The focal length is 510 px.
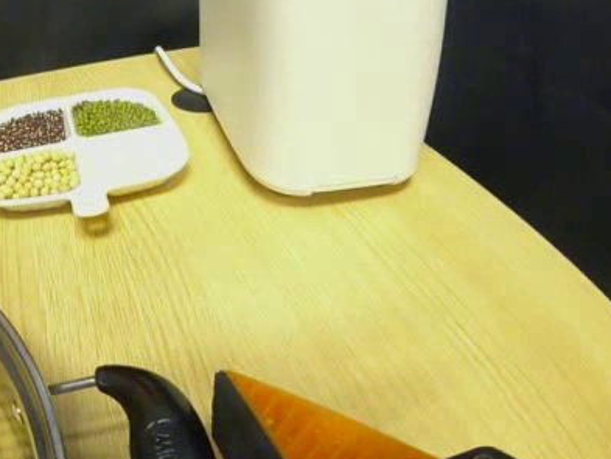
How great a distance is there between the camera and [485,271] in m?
0.315

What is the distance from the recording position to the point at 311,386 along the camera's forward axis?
0.761ft

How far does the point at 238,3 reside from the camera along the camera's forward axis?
0.968 ft

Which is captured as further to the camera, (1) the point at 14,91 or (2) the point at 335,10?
(1) the point at 14,91

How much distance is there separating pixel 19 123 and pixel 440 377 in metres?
0.390

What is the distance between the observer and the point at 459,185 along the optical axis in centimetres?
38.6

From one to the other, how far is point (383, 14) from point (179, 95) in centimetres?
25.6

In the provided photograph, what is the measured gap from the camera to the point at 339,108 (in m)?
0.297

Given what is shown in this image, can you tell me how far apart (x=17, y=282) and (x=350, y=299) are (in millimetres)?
192

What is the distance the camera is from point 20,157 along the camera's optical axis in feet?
1.047

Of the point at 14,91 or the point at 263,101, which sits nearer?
the point at 263,101

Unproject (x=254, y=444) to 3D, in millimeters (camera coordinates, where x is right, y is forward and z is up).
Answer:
(-8, 121, -64)

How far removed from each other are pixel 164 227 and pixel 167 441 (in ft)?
0.684

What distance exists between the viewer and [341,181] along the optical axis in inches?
13.30

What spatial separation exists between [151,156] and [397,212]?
18.4 centimetres

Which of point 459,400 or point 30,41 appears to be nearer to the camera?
point 459,400

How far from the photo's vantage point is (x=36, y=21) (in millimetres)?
488

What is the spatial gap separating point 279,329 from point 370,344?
51 millimetres

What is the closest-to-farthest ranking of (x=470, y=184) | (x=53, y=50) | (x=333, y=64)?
1. (x=333, y=64)
2. (x=470, y=184)
3. (x=53, y=50)

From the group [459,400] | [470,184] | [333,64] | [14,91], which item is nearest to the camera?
[459,400]

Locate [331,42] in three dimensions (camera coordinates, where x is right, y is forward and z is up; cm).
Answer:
(2.2, 26.5, 11.5)

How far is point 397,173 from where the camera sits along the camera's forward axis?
353mm

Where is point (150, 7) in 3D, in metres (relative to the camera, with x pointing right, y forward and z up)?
(-0.181, 0.560, 0.326)
